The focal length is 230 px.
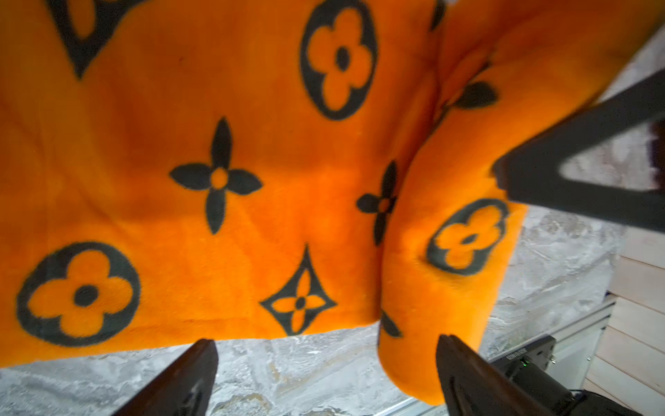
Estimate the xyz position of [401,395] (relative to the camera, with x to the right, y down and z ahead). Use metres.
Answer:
(0.092, 0.224, 0.297)

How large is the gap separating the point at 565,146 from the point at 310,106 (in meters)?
0.12

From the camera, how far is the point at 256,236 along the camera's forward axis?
0.505ft

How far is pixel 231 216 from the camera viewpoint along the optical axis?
0.15 meters

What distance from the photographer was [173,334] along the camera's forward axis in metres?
0.15

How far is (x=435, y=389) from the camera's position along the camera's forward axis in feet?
0.48

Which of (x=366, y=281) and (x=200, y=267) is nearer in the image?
(x=200, y=267)

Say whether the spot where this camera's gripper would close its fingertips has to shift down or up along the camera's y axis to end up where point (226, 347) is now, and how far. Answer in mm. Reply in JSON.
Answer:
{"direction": "down", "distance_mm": 57}

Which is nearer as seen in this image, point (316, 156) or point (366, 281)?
point (316, 156)

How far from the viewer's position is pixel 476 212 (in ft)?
0.44

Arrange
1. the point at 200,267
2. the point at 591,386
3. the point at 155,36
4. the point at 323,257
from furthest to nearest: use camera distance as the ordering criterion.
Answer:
the point at 591,386, the point at 323,257, the point at 200,267, the point at 155,36

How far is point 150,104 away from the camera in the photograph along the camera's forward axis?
12.0 centimetres

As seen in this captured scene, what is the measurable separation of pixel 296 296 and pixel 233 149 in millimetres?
105

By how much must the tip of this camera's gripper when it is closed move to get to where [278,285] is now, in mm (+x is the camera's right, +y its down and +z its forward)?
(-36, 1, 71)

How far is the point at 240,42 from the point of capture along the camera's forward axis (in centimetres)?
12.3

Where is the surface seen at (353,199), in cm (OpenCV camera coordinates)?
(1.8, -0.6, 17.2)

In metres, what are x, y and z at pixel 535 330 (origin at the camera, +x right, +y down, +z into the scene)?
(0.342, 0.190, 0.385)

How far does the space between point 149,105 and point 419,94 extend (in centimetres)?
16.4

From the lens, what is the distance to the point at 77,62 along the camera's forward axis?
106mm

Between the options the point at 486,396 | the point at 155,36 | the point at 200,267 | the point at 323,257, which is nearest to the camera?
the point at 486,396

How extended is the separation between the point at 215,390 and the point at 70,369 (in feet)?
0.32

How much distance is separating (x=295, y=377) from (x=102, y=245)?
190mm

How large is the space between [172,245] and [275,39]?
12.8 centimetres

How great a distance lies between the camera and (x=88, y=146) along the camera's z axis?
116 mm

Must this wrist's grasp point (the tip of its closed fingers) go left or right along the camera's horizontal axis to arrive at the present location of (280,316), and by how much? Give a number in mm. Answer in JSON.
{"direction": "left", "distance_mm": 37}

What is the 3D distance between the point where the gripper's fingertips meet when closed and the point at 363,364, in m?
0.20

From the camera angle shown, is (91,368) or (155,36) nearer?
(155,36)
